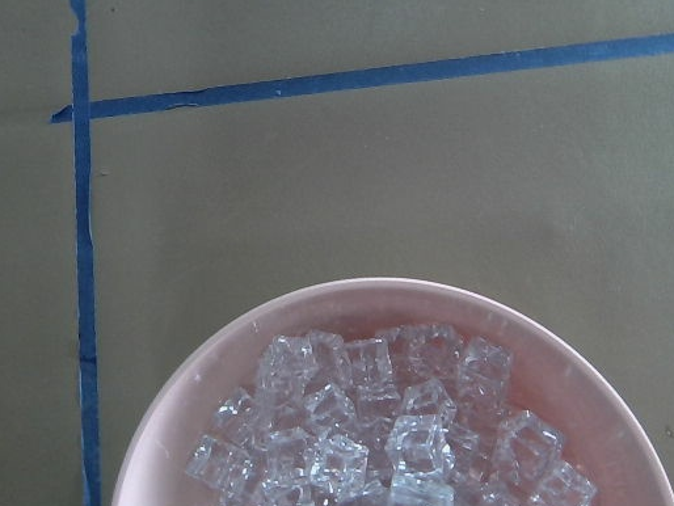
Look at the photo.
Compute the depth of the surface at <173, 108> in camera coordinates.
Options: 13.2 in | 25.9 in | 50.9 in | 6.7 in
13.2 in
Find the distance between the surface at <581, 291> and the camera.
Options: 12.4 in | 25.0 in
12.4 in
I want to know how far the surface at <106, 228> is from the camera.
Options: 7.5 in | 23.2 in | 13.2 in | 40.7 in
13.2 in
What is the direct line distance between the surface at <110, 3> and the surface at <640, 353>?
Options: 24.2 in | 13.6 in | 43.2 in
13.6 in
